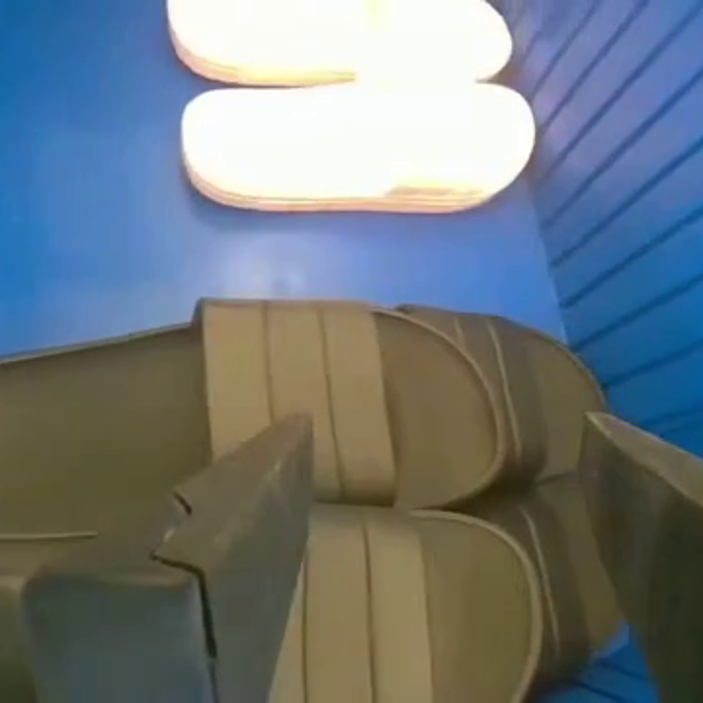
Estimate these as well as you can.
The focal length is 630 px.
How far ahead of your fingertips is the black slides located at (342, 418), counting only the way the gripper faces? 15.7 centimeters.
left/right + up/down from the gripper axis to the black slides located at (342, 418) 2.7 centimeters left, 7.1 centimeters down.
